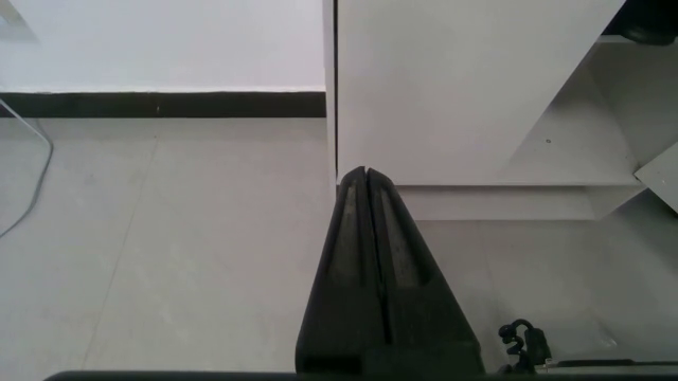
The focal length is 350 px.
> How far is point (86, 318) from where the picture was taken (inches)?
It's roughly 22.5 inches from the lens.
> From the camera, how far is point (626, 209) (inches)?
Approximately 27.5 inches.
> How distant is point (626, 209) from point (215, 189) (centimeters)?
It's about 83.8 centimeters.
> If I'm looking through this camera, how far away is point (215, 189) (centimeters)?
Around 69.9 centimeters.
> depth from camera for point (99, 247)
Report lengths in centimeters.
It's 63.3 centimeters away.
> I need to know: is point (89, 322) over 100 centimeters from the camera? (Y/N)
N
